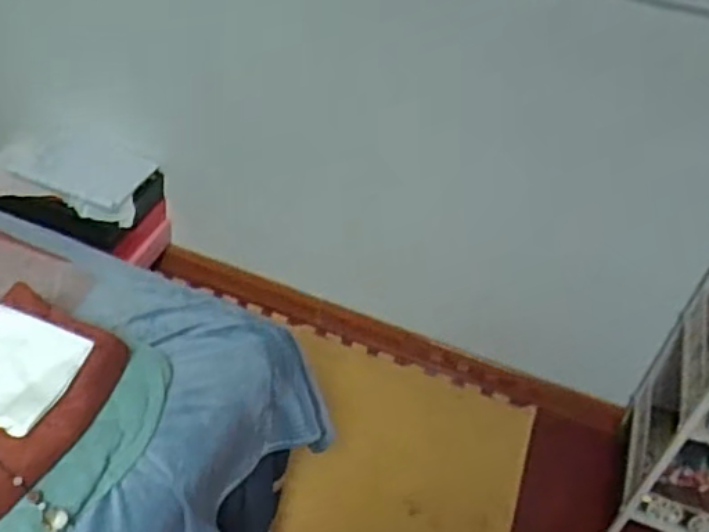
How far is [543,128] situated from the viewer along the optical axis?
164.6 cm

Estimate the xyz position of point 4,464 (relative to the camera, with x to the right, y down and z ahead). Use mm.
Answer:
(-355, 202, 751)

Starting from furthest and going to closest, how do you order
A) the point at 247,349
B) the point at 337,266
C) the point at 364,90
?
the point at 337,266 → the point at 364,90 → the point at 247,349

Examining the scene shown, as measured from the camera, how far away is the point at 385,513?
1.496m

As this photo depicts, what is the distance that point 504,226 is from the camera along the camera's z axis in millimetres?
1796

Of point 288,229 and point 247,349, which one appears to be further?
point 288,229

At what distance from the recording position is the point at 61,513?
0.755m

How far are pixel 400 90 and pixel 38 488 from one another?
4.199 ft

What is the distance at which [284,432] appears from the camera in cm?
107.5

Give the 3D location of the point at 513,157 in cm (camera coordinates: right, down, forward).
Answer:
(33.1, -23.0, 171.9)

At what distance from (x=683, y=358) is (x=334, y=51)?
98.5 centimetres

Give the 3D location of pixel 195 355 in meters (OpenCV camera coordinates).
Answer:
(-0.203, 0.114, 0.979)

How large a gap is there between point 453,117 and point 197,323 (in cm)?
95.4

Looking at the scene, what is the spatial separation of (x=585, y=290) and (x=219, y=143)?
96.1 centimetres

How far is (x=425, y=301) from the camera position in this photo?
6.477 feet

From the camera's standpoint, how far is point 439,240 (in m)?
1.920

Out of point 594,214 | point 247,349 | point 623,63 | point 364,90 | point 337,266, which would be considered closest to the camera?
point 247,349

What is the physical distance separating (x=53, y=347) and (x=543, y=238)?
45.51 inches

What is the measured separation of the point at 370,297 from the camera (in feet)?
6.722

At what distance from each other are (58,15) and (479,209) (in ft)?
3.741

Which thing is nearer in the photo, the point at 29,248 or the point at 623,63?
the point at 29,248

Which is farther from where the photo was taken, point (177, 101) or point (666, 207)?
point (177, 101)

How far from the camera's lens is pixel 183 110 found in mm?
1985
